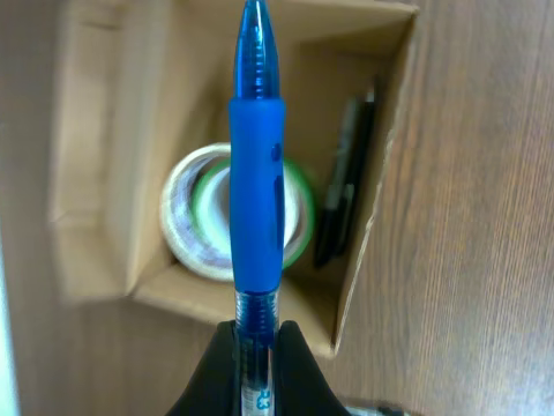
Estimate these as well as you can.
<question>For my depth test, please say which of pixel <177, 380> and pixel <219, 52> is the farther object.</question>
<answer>pixel <177, 380></answer>
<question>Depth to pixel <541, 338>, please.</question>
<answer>approx. 29.2 cm</answer>
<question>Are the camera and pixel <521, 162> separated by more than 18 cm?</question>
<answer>yes</answer>
